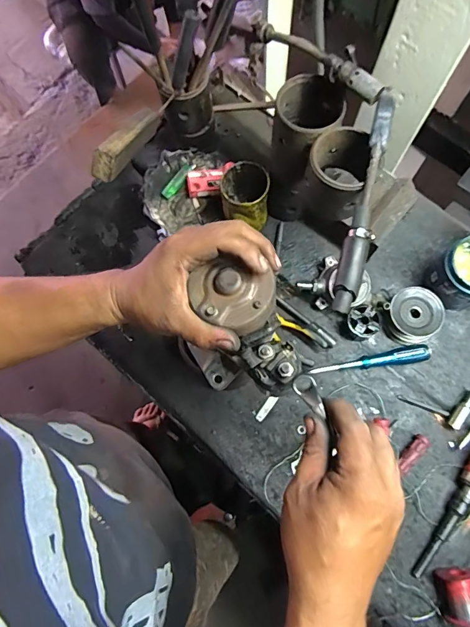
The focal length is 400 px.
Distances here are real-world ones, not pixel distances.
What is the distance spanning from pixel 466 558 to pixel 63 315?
0.628 meters

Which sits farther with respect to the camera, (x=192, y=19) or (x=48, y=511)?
(x=192, y=19)

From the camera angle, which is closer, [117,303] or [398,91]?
[117,303]

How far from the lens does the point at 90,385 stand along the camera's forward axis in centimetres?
143.0

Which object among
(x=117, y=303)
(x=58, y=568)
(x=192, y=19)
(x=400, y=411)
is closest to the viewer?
(x=58, y=568)

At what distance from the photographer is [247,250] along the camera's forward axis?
32.6 cm

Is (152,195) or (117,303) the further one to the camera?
(152,195)

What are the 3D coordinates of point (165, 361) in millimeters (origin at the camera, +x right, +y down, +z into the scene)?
(-115, 78, 662)

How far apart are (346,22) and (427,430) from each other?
2119mm

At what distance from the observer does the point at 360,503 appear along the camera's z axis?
0.894ft

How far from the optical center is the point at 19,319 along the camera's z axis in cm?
38.7

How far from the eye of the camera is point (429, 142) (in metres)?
1.090

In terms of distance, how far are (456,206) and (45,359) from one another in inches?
53.37

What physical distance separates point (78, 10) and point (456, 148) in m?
1.549

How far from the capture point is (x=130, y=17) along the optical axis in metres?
1.636

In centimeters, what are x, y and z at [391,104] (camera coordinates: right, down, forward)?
(18.6, -24.8, 47.9)

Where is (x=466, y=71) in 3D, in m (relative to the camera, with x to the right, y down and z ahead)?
(0.519, -0.541, 0.901)

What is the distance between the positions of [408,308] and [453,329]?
0.096 m

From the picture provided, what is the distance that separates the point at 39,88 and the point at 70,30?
48.5cm

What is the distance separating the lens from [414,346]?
2.064ft

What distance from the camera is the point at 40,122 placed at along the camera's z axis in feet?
6.556

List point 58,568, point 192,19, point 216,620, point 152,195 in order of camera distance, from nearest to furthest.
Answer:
point 58,568 → point 192,19 → point 152,195 → point 216,620

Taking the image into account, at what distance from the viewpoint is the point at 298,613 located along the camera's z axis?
275mm
